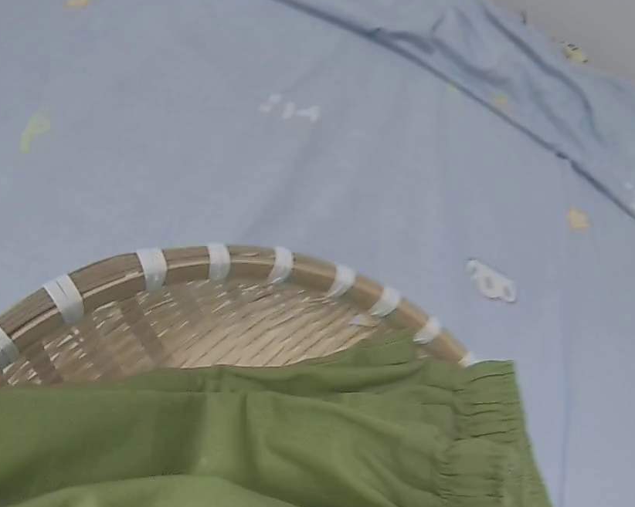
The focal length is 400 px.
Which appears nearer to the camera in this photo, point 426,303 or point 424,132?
point 426,303

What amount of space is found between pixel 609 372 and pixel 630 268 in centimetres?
18.3

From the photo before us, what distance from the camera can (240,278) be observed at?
0.18 m

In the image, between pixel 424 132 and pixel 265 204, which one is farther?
pixel 424 132

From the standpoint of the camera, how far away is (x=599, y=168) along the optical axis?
0.49 meters

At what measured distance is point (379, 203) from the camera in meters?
0.33

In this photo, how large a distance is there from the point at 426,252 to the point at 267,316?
0.17 metres

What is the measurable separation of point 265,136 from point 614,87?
0.65 m

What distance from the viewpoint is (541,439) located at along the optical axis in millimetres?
235

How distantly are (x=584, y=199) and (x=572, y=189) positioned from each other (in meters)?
0.02

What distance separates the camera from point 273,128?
1.137 feet

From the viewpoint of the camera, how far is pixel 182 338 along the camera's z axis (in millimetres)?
174

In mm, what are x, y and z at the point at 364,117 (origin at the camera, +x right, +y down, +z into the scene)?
(40, -130, 390)

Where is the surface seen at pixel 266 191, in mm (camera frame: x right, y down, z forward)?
(-37, -45, 303)

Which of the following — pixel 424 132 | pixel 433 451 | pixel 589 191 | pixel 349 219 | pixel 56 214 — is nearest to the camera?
pixel 433 451

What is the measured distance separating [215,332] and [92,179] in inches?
6.72

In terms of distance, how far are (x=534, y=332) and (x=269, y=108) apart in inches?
11.61

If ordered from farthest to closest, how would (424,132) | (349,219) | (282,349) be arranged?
1. (424,132)
2. (349,219)
3. (282,349)

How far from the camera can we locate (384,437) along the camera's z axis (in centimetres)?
14.9

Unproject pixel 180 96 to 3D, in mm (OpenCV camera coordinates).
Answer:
(-116, -135, 347)

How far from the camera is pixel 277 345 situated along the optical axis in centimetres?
18.6

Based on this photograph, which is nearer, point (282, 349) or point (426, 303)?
point (282, 349)

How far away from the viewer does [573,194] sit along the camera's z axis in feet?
1.46
